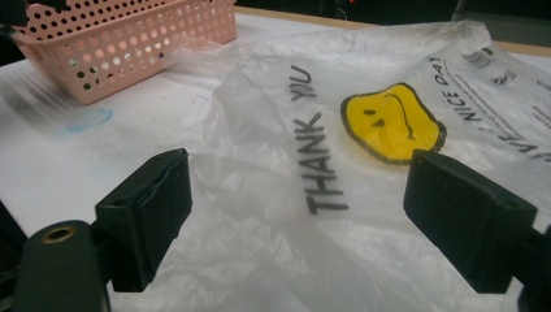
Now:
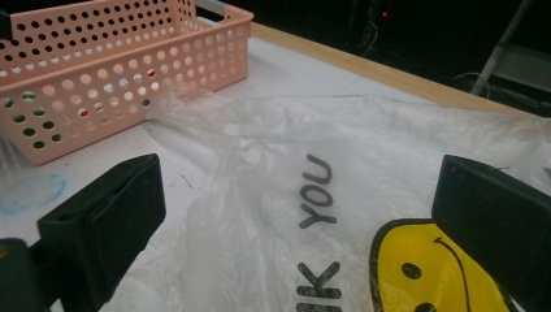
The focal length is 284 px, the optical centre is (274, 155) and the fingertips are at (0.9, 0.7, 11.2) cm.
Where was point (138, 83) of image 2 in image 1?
[154, 38]
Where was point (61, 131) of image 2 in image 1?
[102, 76]
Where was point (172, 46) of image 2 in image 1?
[177, 6]
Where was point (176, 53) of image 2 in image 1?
[180, 13]
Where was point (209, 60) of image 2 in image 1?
[206, 20]
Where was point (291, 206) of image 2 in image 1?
[284, 91]
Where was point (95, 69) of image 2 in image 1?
[124, 24]
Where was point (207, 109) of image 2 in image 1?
[210, 54]
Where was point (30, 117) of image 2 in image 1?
[81, 62]
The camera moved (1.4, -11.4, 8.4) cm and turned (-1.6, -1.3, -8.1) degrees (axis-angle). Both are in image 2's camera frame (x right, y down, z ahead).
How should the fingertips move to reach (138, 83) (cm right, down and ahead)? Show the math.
Same point in image 1: (154, 38)
Lens distortion: small
Corrected for the turn = (154, 38) rotated by (1.6, 1.3, 8.1) degrees = (178, 14)
Disparity in y = 14 - 83 = -69 px
Pixels from centre = 14 - 155 = -141 px
Depth = (focal length · move down - pixels from centre · move ahead) / disparity = (284 · (-11.4) - (-141) · 8.4) / (-69) = (-3237.6 - (-1184.4)) / (-69) = -2053.2 / (-69) = 29.8 cm
Right of the camera ≈ -14.5 cm
Down from the camera ≈ -7.6 cm
From the fingertips = (right, down, depth) - fingertips = (-14.5, -7.6, 29.8) - (0.9, 0.7, 11.2) = (-15.4, -8.3, 18.6) cm
Between the fingers? no
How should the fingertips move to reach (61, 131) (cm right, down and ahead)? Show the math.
Same point in image 1: (102, 76)
Lens distortion: small
Corrected for the turn = (102, 76) rotated by (1.6, 1.3, 8.1) degrees = (122, 45)
Disparity in y = 45 - 131 = -86 px
Pixels from centre = 45 - 155 = -110 px
Depth = (focal length · move down - pixels from centre · move ahead) / disparity = (284 · (-11.4) - (-110) · 8.4) / (-86) = (-3237.6 - (-924)) / (-86) = -2313.6 / (-86) = 26.9 cm
Right of the camera ≈ -20.4 cm
Down from the camera ≈ -2.3 cm
From the fingertips = (right, down, depth) - fingertips = (-20.4, -2.3, 26.9) - (0.9, 0.7, 11.2) = (-21.3, -3.0, 15.7) cm
Between the fingers? no
